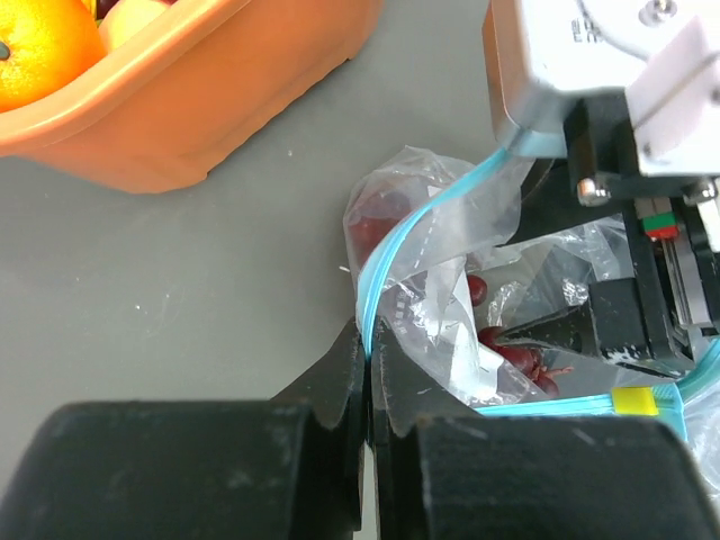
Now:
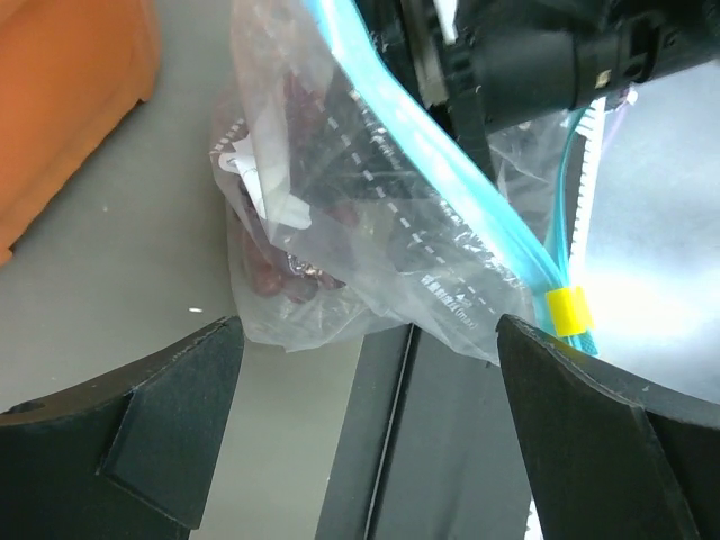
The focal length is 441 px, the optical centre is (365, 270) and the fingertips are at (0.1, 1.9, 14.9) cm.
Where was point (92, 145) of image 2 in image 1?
[300, 92]
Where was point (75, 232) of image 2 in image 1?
[261, 168]
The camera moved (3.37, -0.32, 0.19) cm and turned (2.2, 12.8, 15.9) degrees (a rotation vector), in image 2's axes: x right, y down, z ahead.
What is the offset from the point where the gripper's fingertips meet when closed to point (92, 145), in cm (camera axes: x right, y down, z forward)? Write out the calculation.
In image 1: (300, 92)
Lens distortion: small
Without the rotation = (300, 92) rotated by (-2.2, -12.8, -15.9) degrees = (149, 139)
Parallax in x = 149 − 92 = 57 px
Pixels from centre = 149 − 365 = -216 px
Depth = (focal length × move right − pixels from centre × move ahead) ÷ parallax = (441 × 3.37 − (-216) × 0.19) ÷ 57 = (1486.17 − (-41.04)) ÷ 57 = 1527.21 ÷ 57 = 26.8 cm
Right of the camera ≈ -16.8 cm
Down from the camera ≈ -7.7 cm
Offset = (right, down, depth) − fingertips = (-16.8, -7.7, 26.8) − (0.1, 1.9, 14.9) = (-16.9, -9.6, 11.9) cm
Is that point where the fingertips would close? no
